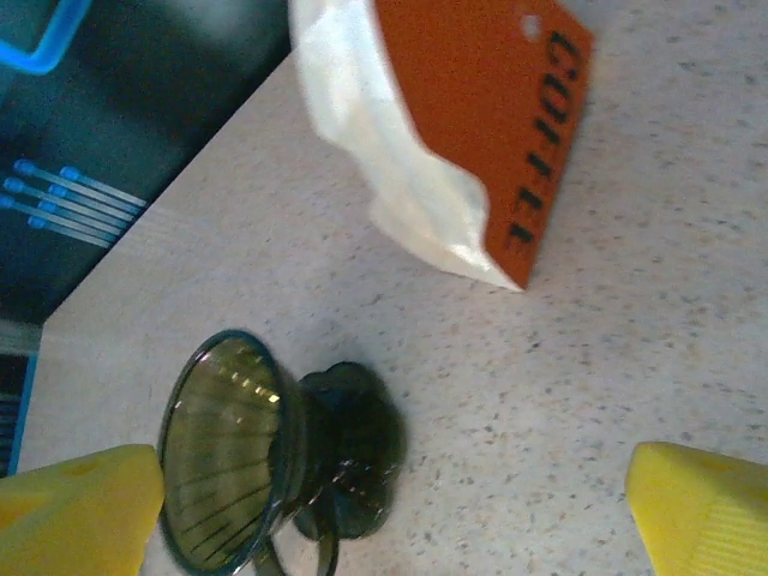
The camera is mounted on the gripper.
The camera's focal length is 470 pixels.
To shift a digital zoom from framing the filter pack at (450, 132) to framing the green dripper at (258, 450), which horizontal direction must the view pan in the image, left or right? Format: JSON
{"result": "left"}
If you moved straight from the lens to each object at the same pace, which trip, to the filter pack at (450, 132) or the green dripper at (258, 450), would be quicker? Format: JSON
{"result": "the filter pack"}
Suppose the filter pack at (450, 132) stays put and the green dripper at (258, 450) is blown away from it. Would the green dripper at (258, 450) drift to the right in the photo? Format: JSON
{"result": "no"}
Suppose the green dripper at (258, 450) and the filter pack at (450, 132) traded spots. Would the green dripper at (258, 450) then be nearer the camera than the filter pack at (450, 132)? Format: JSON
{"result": "yes"}
